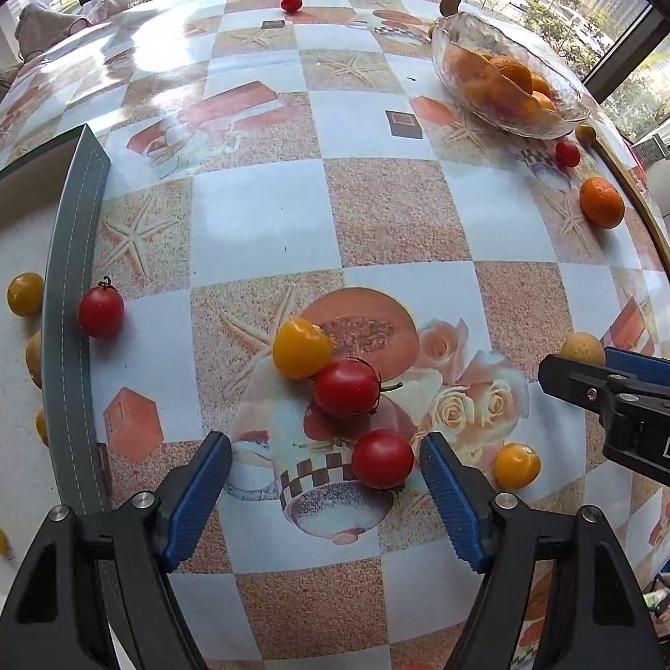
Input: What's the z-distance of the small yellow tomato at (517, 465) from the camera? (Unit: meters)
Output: 0.112 m
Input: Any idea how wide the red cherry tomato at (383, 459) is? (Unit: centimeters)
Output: 2.3 cm
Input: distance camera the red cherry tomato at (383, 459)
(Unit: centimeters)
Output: 10.7 cm
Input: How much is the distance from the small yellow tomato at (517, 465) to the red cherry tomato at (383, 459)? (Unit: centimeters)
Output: 6.3 cm
